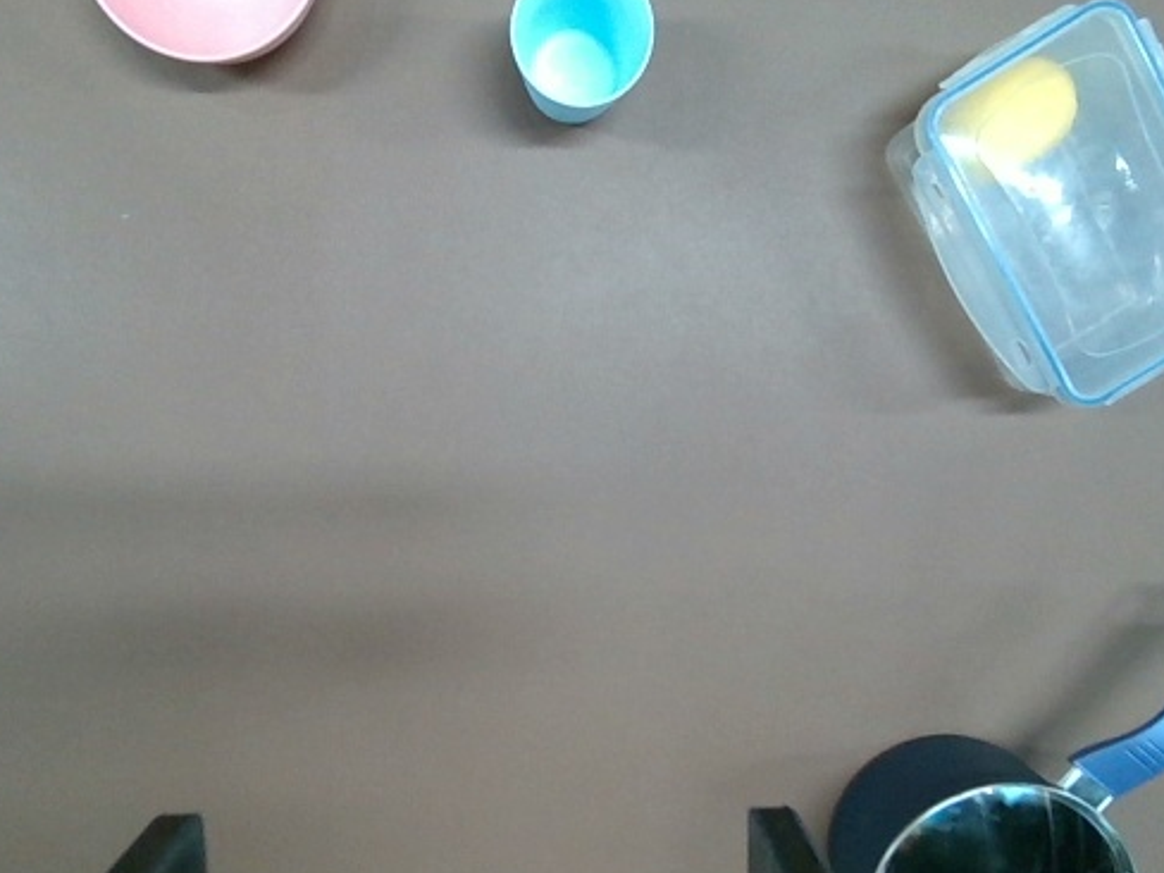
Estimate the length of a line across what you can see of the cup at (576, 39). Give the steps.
Physical size ≈ 8.0 cm
Endpoints: (511, 39), (652, 39)
Size in pixels = 652 - 511 = 141 px
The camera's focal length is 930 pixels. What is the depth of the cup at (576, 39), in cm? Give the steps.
Distance from the camera = focal length · physical size / size in pixels = 930 · 8.0 / 141 = 52.8 cm
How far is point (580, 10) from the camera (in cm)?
54.1
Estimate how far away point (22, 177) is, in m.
0.561
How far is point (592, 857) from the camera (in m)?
0.643
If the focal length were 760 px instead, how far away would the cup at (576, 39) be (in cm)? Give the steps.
Distance from the camera = focal length · physical size / size in pixels = 760 · 8.0 / 141 = 43.1 cm
